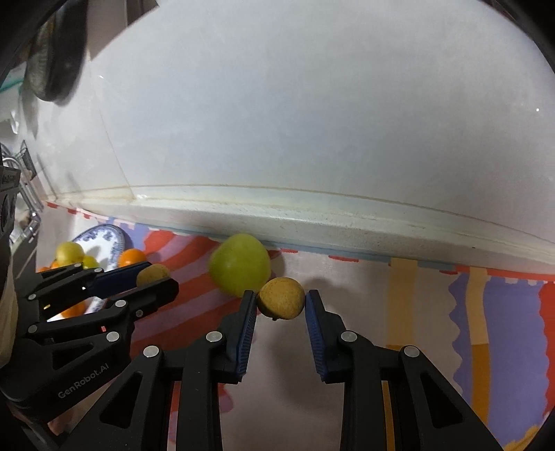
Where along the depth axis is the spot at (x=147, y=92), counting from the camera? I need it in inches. 5.1 in
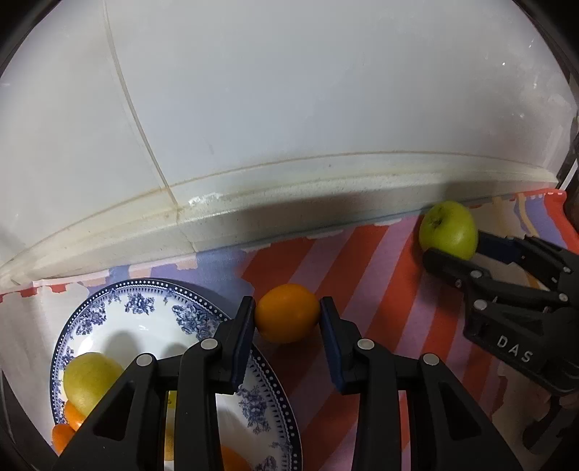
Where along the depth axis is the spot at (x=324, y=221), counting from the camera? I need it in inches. 6.1 in
